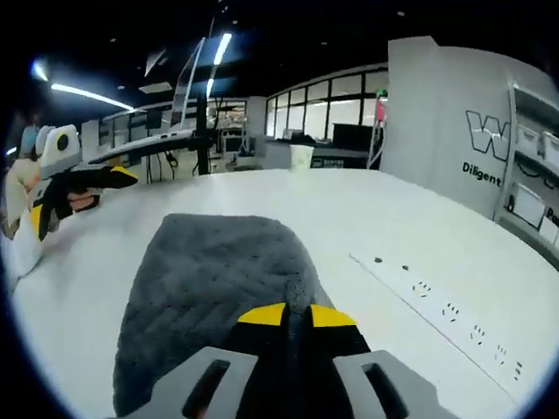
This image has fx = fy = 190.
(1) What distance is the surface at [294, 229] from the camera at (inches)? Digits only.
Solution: 10
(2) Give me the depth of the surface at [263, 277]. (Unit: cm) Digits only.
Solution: 14
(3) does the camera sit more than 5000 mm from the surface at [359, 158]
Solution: Nope.
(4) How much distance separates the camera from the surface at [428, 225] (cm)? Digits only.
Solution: 28
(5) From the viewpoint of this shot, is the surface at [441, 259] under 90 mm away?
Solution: Nope.
